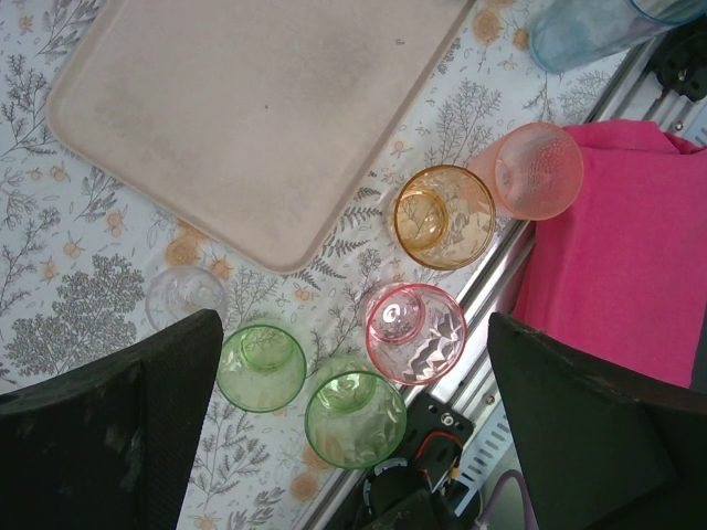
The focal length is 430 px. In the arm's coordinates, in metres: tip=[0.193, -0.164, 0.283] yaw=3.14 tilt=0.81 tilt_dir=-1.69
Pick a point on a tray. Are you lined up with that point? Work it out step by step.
Tray: pixel (255, 110)
Going straight down, the gripper lands at: (324, 265)
Gap right in the picture ≈ -0.063 m
Gap up in the picture ≈ 0.146 m
Picture right, in the arm's axes = (cos(yaw), sin(yaw)) = (cos(3.14), sin(3.14)) = (-1.000, 0.002)
Picture up, in the arm's axes = (-sin(yaw), cos(yaw)) = (-0.002, -1.000)
Move = gap right · picture right + gap up · picture up = -0.063 · (-1.000, 0.002) + 0.146 · (-0.002, -1.000) = (0.063, -0.146) m
Target = tip + move = (0.193, -0.164) + (0.063, -0.146) = (0.256, -0.310) m
Length of the move = √(0.063² + (-0.146)²) = 0.159 m
Lined up (within 0.02 m)? 0.159 ≥ 0.02, so no
